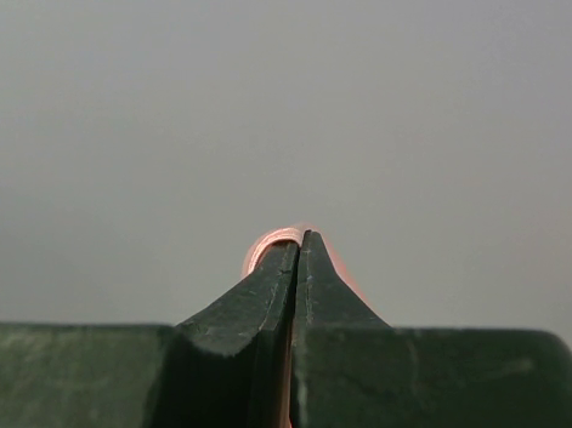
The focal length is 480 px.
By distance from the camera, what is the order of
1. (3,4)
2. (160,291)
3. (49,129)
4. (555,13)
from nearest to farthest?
(555,13), (3,4), (49,129), (160,291)

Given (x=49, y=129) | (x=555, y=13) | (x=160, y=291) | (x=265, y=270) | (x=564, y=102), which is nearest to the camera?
(x=265, y=270)

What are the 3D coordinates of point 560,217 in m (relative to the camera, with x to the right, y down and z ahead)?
(0.324, 0.005, 0.543)

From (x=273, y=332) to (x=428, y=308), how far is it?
63.6cm

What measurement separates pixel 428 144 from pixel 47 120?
0.436 m

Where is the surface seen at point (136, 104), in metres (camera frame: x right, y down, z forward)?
(-0.166, -0.122, 0.535)

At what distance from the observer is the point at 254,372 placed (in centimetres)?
5.5

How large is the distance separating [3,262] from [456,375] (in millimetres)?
817

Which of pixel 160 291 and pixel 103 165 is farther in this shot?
pixel 160 291

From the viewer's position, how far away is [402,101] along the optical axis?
0.485 meters

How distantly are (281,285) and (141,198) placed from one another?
1.789ft

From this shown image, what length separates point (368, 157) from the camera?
53.1 cm

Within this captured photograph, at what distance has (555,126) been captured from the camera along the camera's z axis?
1.557 ft

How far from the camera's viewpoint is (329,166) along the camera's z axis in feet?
1.790

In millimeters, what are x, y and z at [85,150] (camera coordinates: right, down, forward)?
(-239, -76, 581)

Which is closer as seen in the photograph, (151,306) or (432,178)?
(432,178)

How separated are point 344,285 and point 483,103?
438mm

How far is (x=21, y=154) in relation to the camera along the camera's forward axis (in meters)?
0.599

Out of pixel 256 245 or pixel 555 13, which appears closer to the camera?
pixel 555 13

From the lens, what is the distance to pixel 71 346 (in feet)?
0.113

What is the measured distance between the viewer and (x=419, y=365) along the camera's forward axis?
32mm

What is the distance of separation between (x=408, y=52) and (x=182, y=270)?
16.73 inches

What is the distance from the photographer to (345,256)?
629 millimetres
